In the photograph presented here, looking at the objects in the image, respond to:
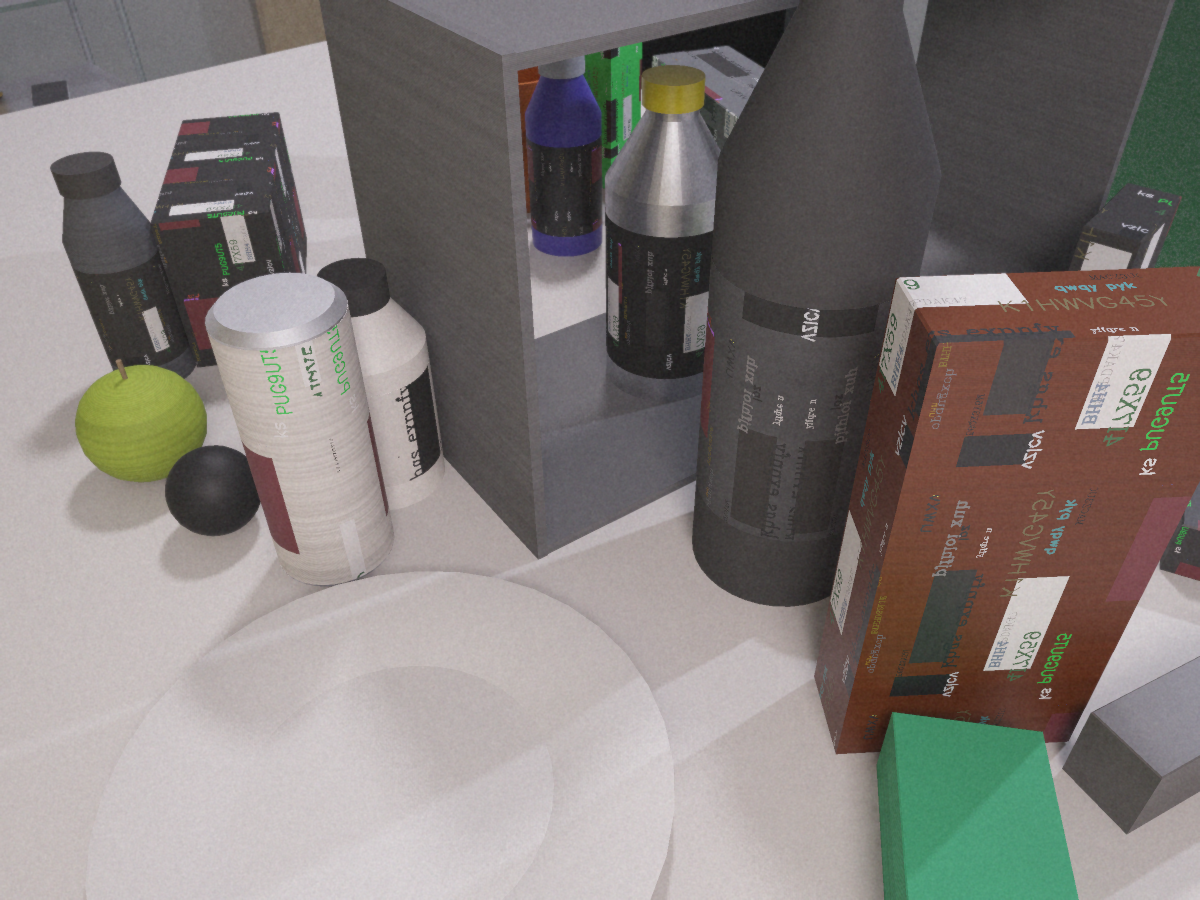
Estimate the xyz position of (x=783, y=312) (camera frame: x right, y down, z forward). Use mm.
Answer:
(63, -47, 333)

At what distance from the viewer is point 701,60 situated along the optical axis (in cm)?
78.1

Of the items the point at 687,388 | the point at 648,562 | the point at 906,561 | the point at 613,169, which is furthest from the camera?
the point at 687,388

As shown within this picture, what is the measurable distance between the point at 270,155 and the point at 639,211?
0.839 feet

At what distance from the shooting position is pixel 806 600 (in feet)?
1.384

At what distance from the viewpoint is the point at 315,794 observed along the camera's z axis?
35.0 cm

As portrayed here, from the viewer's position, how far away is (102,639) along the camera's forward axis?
1.354 ft

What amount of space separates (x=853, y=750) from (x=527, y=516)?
17.0 centimetres

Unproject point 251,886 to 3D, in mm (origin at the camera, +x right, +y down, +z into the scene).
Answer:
(-117, 147, 324)

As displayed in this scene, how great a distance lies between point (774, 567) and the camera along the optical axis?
0.408 metres

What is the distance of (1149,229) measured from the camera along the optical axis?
51.3 cm

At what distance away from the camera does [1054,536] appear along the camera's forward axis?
0.972 ft

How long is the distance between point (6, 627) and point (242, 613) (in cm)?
10.1

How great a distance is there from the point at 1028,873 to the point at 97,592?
38.9 centimetres

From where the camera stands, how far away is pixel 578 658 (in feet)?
1.269

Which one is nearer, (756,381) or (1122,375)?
(1122,375)

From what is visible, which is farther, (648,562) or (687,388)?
(687,388)
